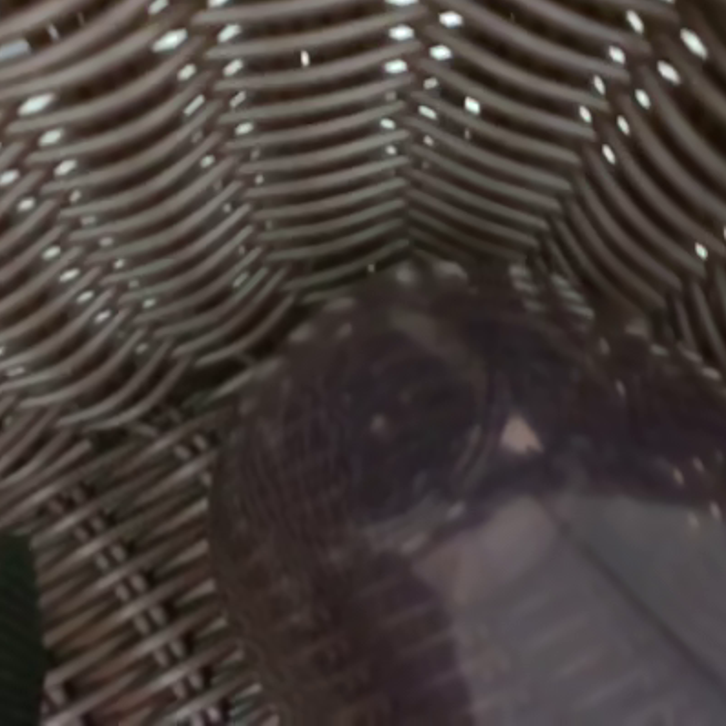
(1) Does the ray from the fingers go within 35 millimeters of the dark basket at pixel (106, 114)? Yes or no?
Solution: no
(2) Distance the end effector must still advance to draw level with the dark basket at pixel (106, 114)? Use a full sentence.
Solution: The fingertips would draw level with the dark basket at pixel (106, 114) after a forward move of 22 millimeters.
